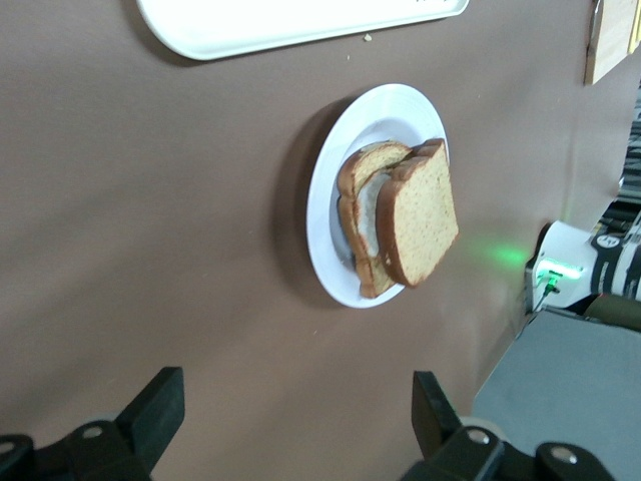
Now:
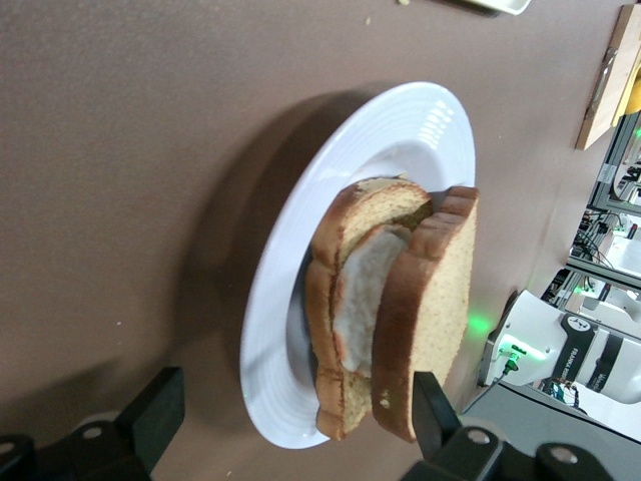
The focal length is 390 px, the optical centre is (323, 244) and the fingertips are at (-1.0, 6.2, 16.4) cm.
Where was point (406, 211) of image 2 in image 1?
[395, 160]
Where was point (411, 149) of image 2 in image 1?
[390, 123]
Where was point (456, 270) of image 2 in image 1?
[427, 188]
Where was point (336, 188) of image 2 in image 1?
[342, 153]
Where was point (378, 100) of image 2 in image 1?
[357, 101]
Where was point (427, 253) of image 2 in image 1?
[400, 178]
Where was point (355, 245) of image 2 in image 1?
[363, 183]
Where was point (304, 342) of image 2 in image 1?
[346, 249]
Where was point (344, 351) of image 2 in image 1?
[366, 244]
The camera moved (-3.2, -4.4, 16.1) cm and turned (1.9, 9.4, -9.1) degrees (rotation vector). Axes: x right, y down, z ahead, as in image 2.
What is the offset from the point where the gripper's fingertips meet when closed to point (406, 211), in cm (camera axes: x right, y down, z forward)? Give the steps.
In image 1: (395, 160)
Lens distortion: small
Without the rotation = (395, 160) rotated by (-1.9, -9.4, 9.1) degrees = (341, 182)
Parallax in x = 341 − 406 = -65 px
Pixels from centre = 341 − 323 = 18 px
Depth = (focal length × move right − pixels from centre × move ahead) / parallax = (390 × (-3.2) − 18 × 16.1) / (-65) = (-1248 − 289.8) / (-65) = -1537.8 / (-65) = 23.7 cm
Right of the camera = (x − centre x) × depth / focal length = (406 − 323) × 23.7 / 390 = 5.0 cm
Down from the camera = (y − centre y) × depth / focal length = (211 − 244) × 23.7 / 390 = -2.0 cm
Offset = (right, down, depth) − fingertips = (5.0, -2.0, 23.7) − (-1.0, 6.2, 16.4) = (6.0, -8.2, 7.3) cm
Between the fingers? no
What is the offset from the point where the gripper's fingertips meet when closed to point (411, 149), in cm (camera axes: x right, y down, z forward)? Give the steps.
In image 1: (390, 123)
Lens distortion: small
Without the rotation = (390, 123) rotated by (-1.9, -9.4, 9.1) degrees = (342, 146)
Parallax in x = 342 − 411 = -69 px
Pixels from centre = 342 − 323 = 19 px
Depth = (focal length × move right − pixels from centre × move ahead) / parallax = (390 × (-3.2) − 19 × 16.1) / (-69) = (-1248 − 305.9) / (-69) = -1553.9 / (-69) = 22.5 cm
Right of the camera = (x − centre x) × depth / focal length = (411 − 323) × 22.5 / 390 = 5.1 cm
Down from the camera = (y − centre y) × depth / focal length = (149 − 244) × 22.5 / 390 = -5.5 cm
Offset = (right, down, depth) − fingertips = (5.1, -5.5, 22.5) − (-1.0, 6.2, 16.4) = (6.1, -11.7, 6.1) cm
Between the fingers? no
